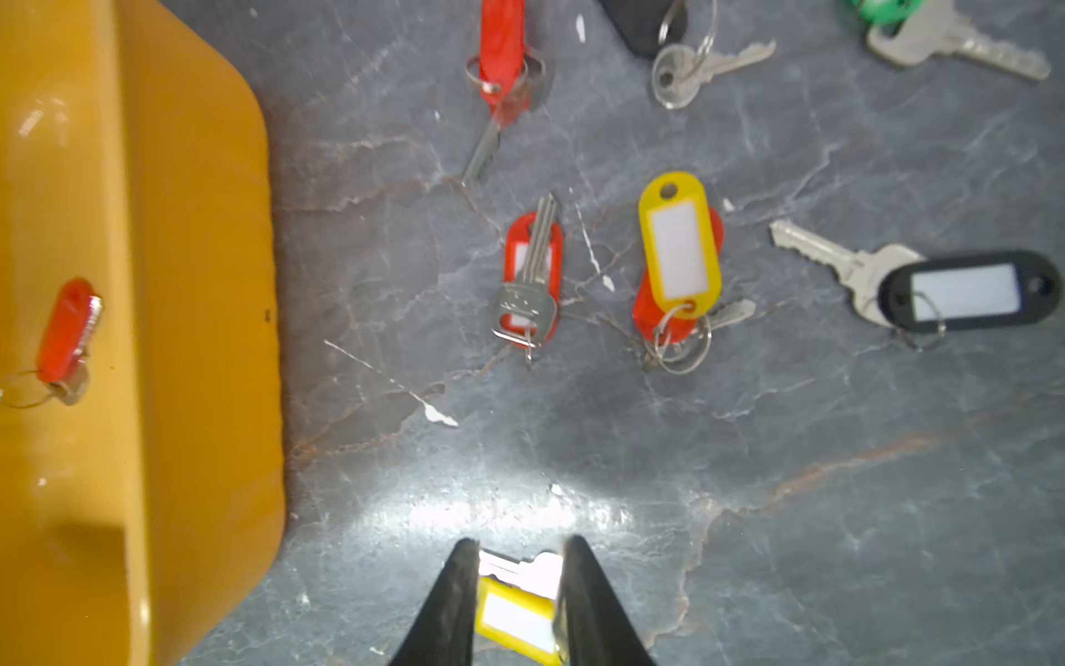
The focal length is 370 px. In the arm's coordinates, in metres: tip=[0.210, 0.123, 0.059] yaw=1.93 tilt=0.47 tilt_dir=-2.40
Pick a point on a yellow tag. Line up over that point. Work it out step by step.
Yellow tag: at (674, 211)
Spot straight below the gripper: (549, 464)
Offset right in the image ≈ 0.044 m
Offset up in the image ≈ 0.088 m
Image right, in the arm's axes = (cos(yaw), sin(yaw)) = (cos(1.93), sin(1.93)) = (-0.352, 0.936)
Image up, in the arm's axes = (-sin(yaw), cos(yaw)) = (-0.936, -0.352)
Move = offset right * image right + offset up * image up = 0.044 * (-0.352, 0.936) + 0.088 * (-0.936, -0.352) = (-0.098, 0.010) m
Goal = tip + move = (0.210, 0.123) + (-0.098, 0.010) = (0.112, 0.133) m
Distance to move = sqrt((-0.098)^2 + 0.010^2) = 0.099 m
Lined up already (within 0.02 m)? 0.099 >= 0.02, so no
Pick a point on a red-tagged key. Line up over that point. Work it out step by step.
Red-tagged key: at (79, 306)
Spot straight below the gripper: (549, 464)
Offset right in the image ≈ -0.224 m
Offset up in the image ≈ 0.057 m
Image right, in the arm's axes = (cos(yaw), sin(yaw)) = (cos(1.93), sin(1.93)) = (-0.352, 0.936)
Image up, in the arm's axes = (-sin(yaw), cos(yaw)) = (-0.936, -0.352)
Move = offset right * image right + offset up * image up = -0.224 * (-0.352, 0.936) + 0.057 * (-0.936, -0.352) = (0.025, -0.230) m
Goal = tip + move = (0.210, 0.123) + (0.025, -0.230) = (0.235, -0.107) m
Distance to move = sqrt(0.025^2 + (-0.230)^2) = 0.231 m
Lined up already (within 0.02 m)? 0.231 >= 0.02, so no
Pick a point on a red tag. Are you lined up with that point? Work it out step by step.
Red tag: at (519, 230)
Spot straight below the gripper: (549, 464)
Offset right in the image ≈ -0.012 m
Offset up in the image ≈ 0.085 m
Image right, in the arm's axes = (cos(yaw), sin(yaw)) = (cos(1.93), sin(1.93)) = (-0.352, 0.936)
Image up, in the arm's axes = (-sin(yaw), cos(yaw)) = (-0.936, -0.352)
Move = offset right * image right + offset up * image up = -0.012 * (-0.352, 0.936) + 0.085 * (-0.936, -0.352) = (-0.075, -0.041) m
Goal = tip + move = (0.210, 0.123) + (-0.075, -0.041) = (0.135, 0.082) m
Distance to move = sqrt((-0.075)^2 + (-0.041)^2) = 0.085 m
Lined up (within 0.02 m)? 0.085 >= 0.02, so no
